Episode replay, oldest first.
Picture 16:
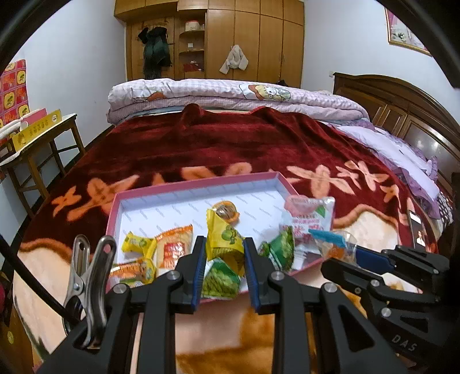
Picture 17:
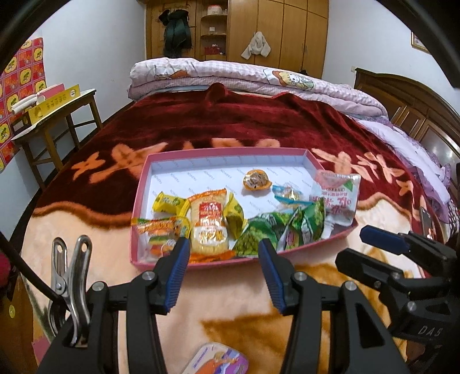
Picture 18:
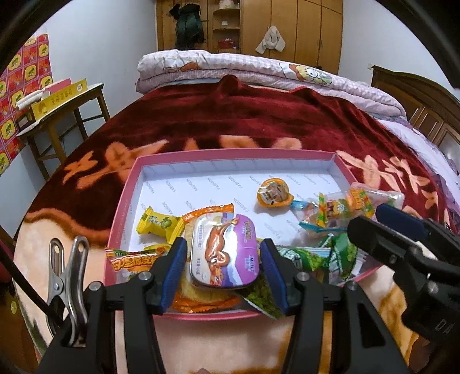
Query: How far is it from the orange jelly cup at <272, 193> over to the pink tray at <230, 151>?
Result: 73 millimeters.
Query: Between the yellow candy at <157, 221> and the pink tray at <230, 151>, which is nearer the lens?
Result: The yellow candy.
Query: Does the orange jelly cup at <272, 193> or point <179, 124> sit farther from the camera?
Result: Point <179, 124>.
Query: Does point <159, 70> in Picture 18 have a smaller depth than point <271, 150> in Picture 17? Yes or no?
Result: No.
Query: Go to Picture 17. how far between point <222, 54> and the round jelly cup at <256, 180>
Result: 2881 millimeters.
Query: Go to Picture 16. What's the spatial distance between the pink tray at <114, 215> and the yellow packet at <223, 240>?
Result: 192 millimeters.
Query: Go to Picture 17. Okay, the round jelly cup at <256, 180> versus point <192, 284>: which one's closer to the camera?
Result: Point <192, 284>.
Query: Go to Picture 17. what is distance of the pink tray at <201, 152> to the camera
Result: 265 millimeters.
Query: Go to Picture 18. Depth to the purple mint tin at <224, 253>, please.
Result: 116 millimeters.
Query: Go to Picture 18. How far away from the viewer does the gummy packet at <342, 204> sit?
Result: 136 millimeters.
